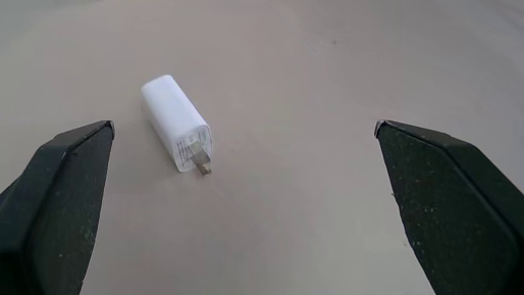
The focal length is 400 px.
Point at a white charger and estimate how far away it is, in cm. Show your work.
Location: (179, 125)
Endpoints: (153, 79), (209, 173)
Size in the image = sqrt((209 - 153)**2 + (173 - 79)**2) = 109 px
Real size ~ 6.3 cm
Depth = focal length * real size / size in the image = 400 * 6.3 / 109 = 23.1 cm
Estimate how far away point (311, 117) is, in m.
0.252
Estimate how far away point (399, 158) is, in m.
0.093
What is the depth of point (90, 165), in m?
0.084
